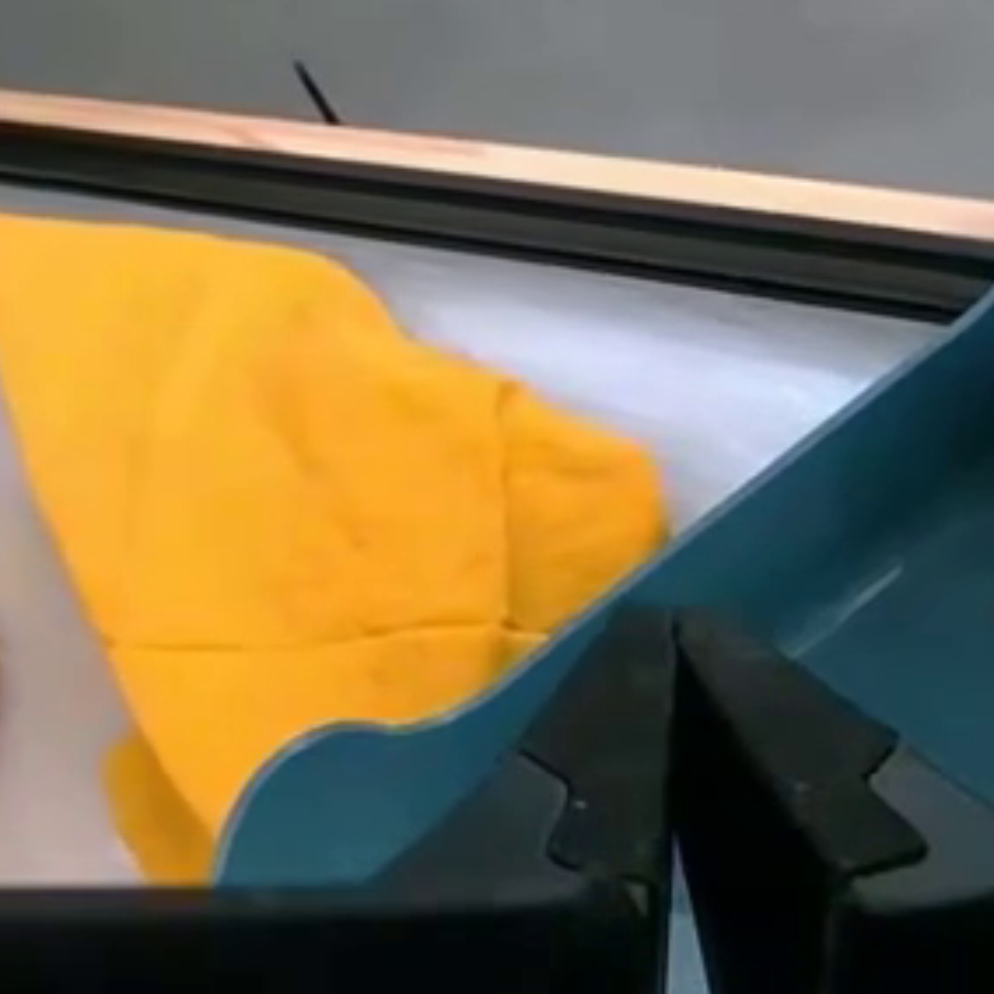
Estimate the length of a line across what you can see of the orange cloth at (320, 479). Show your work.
Actual size ≈ 15.8 cm
Endpoints: (65, 552), (556, 412)
Apparent size = √((556 - 65)² + (552 - 412)²) = 511 px
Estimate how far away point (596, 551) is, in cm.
30.9
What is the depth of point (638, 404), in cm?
35.4
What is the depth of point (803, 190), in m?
0.362
